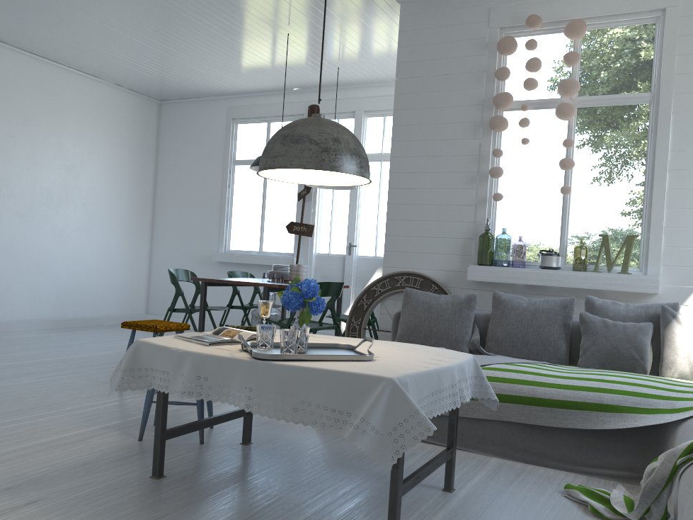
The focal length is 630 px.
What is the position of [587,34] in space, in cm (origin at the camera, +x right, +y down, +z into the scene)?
(200, -187, 527)

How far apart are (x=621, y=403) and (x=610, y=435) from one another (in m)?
0.20

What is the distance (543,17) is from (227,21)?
330 centimetres

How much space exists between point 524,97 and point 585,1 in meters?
0.87

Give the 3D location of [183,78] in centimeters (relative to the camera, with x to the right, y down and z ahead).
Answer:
(-233, -259, 901)

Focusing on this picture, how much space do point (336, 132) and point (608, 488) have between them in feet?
8.08

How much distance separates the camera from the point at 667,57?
4.92 m

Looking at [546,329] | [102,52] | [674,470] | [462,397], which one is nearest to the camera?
[674,470]

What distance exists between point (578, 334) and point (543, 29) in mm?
2618

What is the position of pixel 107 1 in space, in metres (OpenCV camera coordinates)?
(-2.43, -2.63, 6.42)

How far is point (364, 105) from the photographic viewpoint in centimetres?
871

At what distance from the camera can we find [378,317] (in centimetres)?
856

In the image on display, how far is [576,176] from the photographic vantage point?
5259 millimetres

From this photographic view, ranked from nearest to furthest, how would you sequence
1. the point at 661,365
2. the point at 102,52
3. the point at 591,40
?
the point at 661,365 < the point at 591,40 < the point at 102,52

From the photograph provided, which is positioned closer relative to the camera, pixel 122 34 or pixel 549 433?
pixel 549 433

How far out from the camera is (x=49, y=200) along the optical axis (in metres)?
8.68

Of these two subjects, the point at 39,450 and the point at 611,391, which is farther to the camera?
the point at 611,391

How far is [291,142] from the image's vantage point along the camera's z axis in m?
3.04

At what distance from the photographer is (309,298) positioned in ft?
10.5

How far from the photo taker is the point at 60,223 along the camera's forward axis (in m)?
8.84

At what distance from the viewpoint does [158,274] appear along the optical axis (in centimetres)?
1032

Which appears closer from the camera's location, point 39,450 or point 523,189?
point 39,450

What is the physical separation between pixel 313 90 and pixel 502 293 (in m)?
5.18
